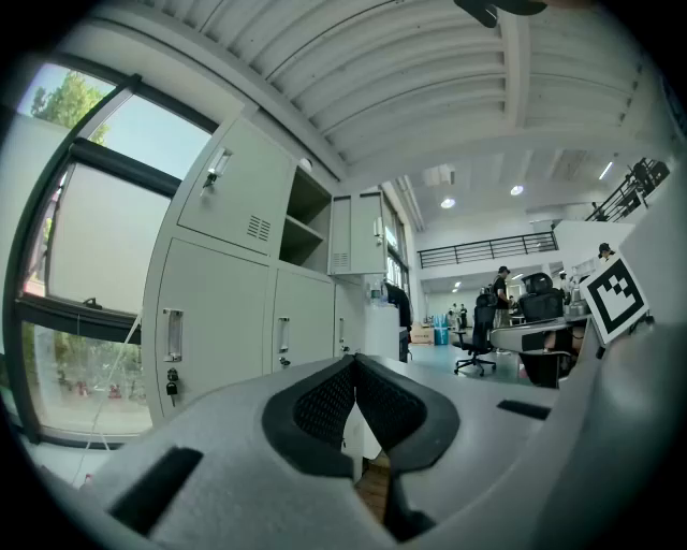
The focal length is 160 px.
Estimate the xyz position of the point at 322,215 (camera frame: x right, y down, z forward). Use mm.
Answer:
(-130, -314, 817)

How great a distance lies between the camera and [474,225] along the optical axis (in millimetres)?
5190

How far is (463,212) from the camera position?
208.82 inches

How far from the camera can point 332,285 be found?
0.704 metres

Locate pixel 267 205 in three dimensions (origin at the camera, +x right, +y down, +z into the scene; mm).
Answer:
(-252, -221, 463)

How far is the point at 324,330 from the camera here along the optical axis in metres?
0.622

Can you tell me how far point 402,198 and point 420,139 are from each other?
409.7cm

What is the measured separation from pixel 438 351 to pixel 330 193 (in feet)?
12.828

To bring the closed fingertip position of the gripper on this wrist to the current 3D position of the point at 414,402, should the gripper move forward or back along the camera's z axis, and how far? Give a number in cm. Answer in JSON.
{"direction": "back", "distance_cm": 5.3}

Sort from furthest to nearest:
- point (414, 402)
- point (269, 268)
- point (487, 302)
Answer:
point (487, 302)
point (269, 268)
point (414, 402)

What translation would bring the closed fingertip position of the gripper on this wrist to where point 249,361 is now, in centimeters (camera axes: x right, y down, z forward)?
(-26.3, 17.2, 24.7)

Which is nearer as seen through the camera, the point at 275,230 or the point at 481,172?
the point at 275,230

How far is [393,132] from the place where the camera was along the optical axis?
126.3 centimetres

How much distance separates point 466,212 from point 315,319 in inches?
282.10

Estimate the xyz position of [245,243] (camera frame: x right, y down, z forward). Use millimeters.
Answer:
(-277, -87, 395)

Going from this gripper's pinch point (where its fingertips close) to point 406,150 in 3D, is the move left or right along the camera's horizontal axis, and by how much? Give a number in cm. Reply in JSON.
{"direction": "right", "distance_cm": 57.3}

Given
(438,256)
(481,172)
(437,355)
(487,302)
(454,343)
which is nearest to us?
(487,302)

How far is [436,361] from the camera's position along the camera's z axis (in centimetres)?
257.1

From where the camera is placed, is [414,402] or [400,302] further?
[400,302]

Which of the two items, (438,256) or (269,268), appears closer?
(269,268)

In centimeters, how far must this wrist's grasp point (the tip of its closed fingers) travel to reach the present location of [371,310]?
87.4

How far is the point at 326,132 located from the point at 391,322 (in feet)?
6.090

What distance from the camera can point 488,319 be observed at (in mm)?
1864

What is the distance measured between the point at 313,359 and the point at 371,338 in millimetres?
460

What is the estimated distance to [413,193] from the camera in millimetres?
4818

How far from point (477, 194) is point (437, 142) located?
16.456 ft

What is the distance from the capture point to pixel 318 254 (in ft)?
2.532
